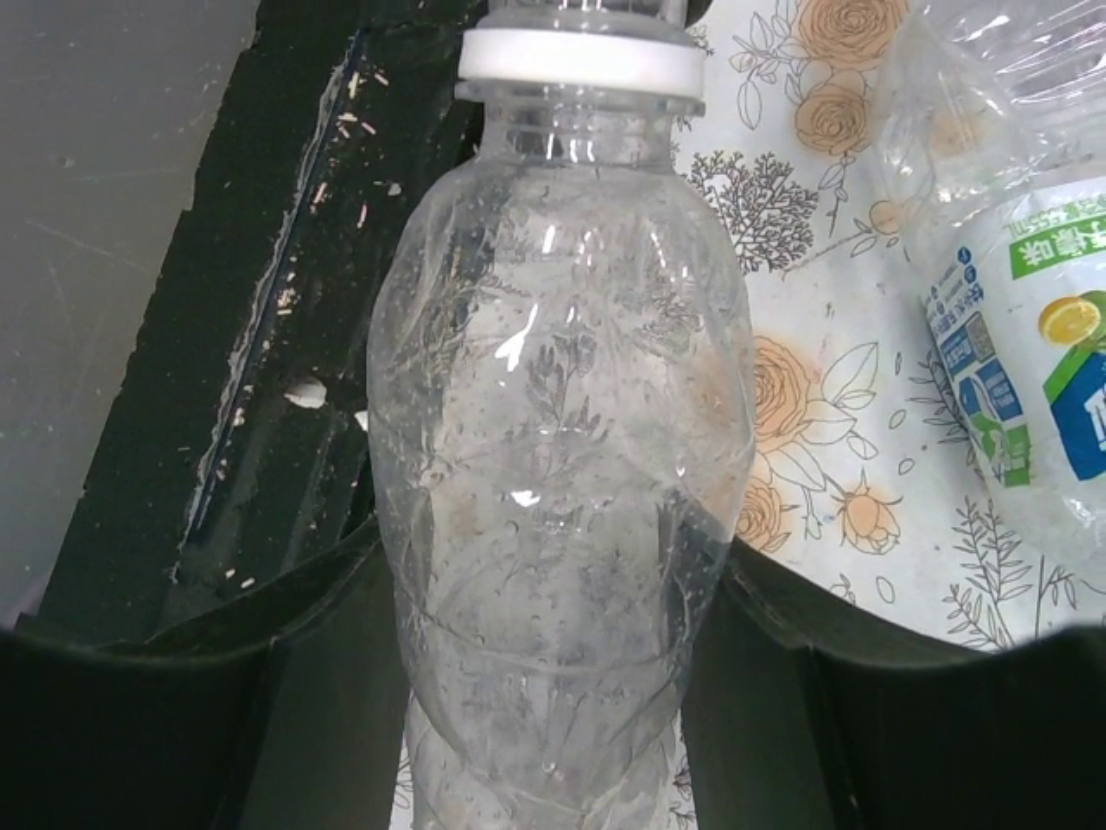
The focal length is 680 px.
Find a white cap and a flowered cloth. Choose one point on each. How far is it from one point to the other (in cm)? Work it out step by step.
White cap: at (527, 56), depth ≈ 7.4 cm
Flowered cloth: at (866, 500), depth ≈ 21.5 cm
Offset across the image ≈ 12.1 cm
Depth offset = 21.5 − 7.4 = 14.1 cm
Straight-line distance = √(offset across the image² + depth offset²) = √(12.1² + 14.1²) = 18.6 cm
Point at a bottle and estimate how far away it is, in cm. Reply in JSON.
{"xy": [562, 338], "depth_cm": 7.8}
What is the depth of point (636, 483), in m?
0.079
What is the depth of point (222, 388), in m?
0.271
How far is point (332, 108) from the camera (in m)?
0.292
